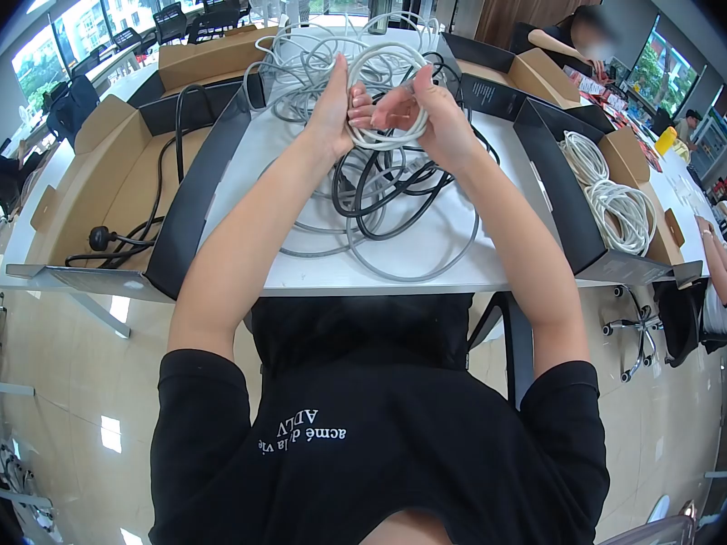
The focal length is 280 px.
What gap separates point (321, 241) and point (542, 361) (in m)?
0.280

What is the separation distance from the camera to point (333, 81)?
0.243m

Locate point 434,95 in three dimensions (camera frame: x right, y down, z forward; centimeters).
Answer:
(6.2, -15.6, 20.3)

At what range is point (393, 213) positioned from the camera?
0.320 metres

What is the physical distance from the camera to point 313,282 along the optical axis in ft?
0.927

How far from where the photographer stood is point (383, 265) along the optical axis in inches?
11.49

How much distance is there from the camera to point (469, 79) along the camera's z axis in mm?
402

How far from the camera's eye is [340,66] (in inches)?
9.50

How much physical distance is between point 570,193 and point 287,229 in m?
0.440

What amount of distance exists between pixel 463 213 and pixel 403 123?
139 millimetres

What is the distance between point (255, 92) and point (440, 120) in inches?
13.93

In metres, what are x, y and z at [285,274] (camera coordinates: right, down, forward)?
(-0.080, 0.002, 0.281)

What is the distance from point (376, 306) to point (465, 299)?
0.233m

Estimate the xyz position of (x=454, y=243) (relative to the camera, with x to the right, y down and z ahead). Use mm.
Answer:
(106, -34, 314)

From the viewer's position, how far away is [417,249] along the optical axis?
0.305 meters

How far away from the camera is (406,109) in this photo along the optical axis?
0.259 m

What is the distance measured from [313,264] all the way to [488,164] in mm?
206

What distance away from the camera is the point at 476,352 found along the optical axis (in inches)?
40.85
